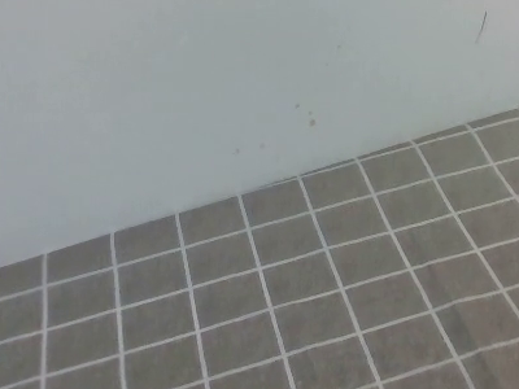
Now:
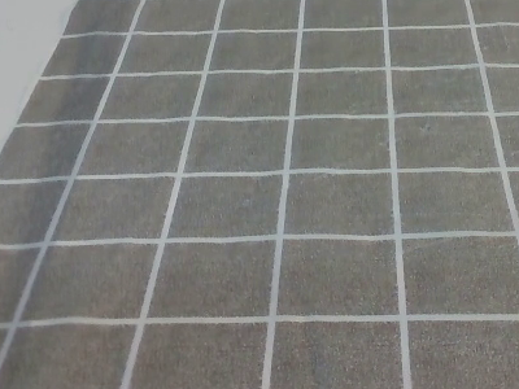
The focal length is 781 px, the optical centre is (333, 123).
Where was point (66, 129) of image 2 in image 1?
out of view
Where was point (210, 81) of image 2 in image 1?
out of view
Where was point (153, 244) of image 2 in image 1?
out of view
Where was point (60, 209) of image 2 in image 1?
out of view
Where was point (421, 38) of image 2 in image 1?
[241, 384]
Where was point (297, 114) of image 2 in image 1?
out of view
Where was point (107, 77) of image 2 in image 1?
out of view
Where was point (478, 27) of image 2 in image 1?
[289, 355]
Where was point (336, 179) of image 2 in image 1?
out of view
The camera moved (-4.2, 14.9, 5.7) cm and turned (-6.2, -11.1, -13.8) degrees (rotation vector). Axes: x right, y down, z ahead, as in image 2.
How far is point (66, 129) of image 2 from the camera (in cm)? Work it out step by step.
In image 1: out of view, so can't triangulate
Depth: about 39.6 cm
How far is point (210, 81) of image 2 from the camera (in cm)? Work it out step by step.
In image 1: out of view, so can't triangulate
Depth: about 42.2 cm
